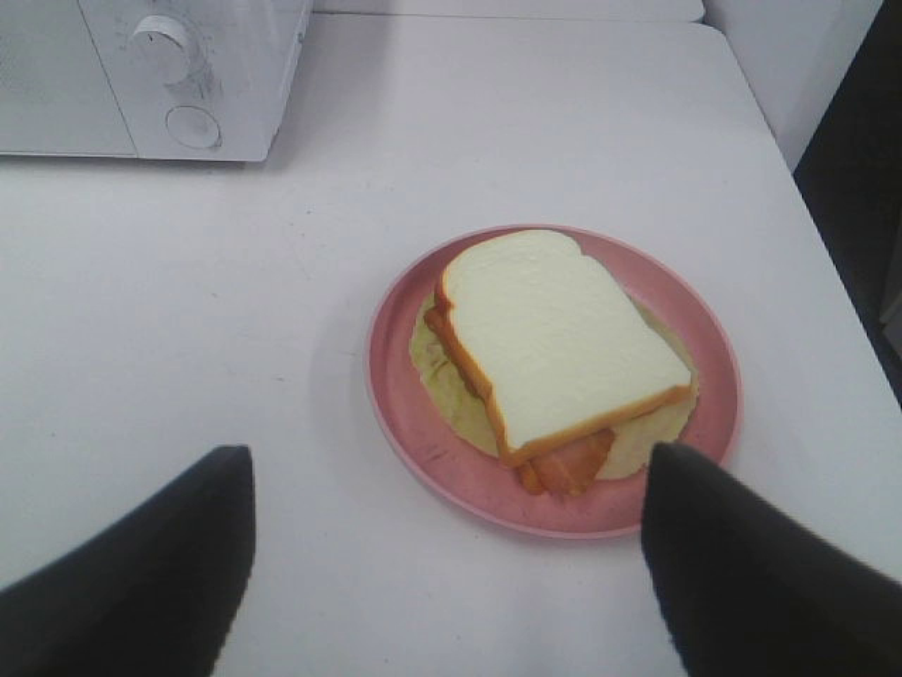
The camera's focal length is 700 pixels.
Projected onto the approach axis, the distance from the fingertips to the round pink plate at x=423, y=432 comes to 23.8 centimeters.
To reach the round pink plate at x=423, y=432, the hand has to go left.
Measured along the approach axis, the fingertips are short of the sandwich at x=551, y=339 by 24.1 centimeters.
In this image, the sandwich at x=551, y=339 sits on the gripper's right.
